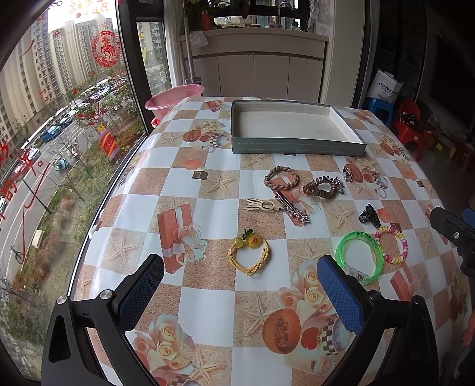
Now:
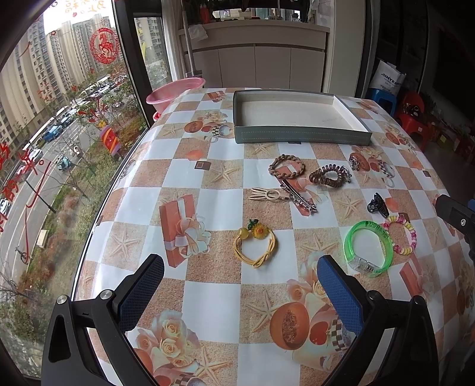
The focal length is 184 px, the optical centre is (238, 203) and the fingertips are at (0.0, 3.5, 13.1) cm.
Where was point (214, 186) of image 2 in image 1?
[210, 196]
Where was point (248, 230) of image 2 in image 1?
[242, 240]
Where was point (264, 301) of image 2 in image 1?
[257, 307]
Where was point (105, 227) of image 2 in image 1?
[104, 232]
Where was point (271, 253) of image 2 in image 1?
[265, 261]
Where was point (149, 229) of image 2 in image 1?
[147, 236]
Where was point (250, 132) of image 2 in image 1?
[247, 143]
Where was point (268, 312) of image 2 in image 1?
[261, 317]
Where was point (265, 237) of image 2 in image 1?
[259, 247]
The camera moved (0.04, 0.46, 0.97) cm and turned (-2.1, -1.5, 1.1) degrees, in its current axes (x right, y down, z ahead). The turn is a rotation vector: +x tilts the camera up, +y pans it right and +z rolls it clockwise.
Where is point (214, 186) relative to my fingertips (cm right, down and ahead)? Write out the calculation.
Match in image 1: (210, 196)
Lens distortion: small
With the camera's turn undone = (210, 196) rotated by (2.1, 1.5, -1.1) degrees = (215, 190)
Shift in y = 190 - 186 = 4 px, too small to triangulate
Depth by eye: about 27.0 cm
Right of the camera = (x - centre x) * depth / focal length = (214 - 238) * 27.0 / 184 = -3.5 cm
Down from the camera = (y - centre y) * depth / focal length = (186 - 203) * 27.0 / 184 = -2.5 cm
Offset = (right, down, depth) - fingertips = (-3.5, -2.5, 27.0) - (0.0, 3.5, 13.1) = (-3.5, -6.0, 13.9) cm
Would the fingertips close on that exact spot? no
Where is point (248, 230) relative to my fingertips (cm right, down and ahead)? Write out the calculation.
Match in image 1: (242, 240)
Lens distortion: small
With the camera's turn undone = (242, 240) rotated by (2.1, 1.5, -1.1) degrees = (247, 233)
Shift in y = 233 - 230 = 3 px, too small to triangulate
Depth by eye: about 21.7 cm
Right of the camera = (x - centre x) * depth / focal length = (248 - 238) * 21.7 / 184 = 1.2 cm
Down from the camera = (y - centre y) * depth / focal length = (230 - 203) * 21.7 / 184 = 3.2 cm
Offset = (right, down, depth) - fingertips = (1.2, 3.2, 21.7) - (0.0, 3.5, 13.1) = (1.2, -0.3, 8.6) cm
Would the fingertips close on that exact spot? no
